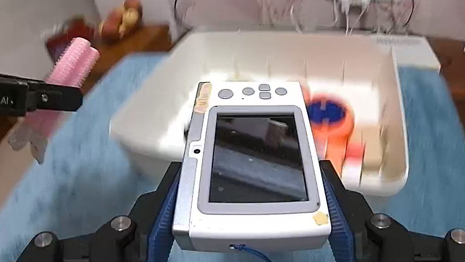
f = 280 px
Q: For my lab report, what is the width of the white handheld game console? Use meters.
A: 0.052 m
Q: Say which is more distant from the camera: the white bin at (352, 69) or the white handheld game console.
A: the white bin
